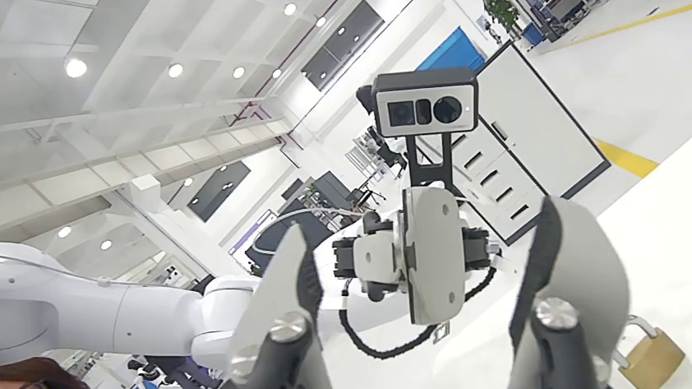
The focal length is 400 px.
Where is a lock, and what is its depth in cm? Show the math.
Location: (651, 363)
Edges: (623, 374), (664, 333)
Size in pixels = √((664 - 623)² + (374 - 333)²) = 58 px
True size ≈ 4.2 cm
Distance = focal length · true size / size in pixels = 400 · 4.2 / 58 = 29.0 cm
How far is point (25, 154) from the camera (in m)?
3.658
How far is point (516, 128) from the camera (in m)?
2.236
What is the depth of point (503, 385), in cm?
42.8
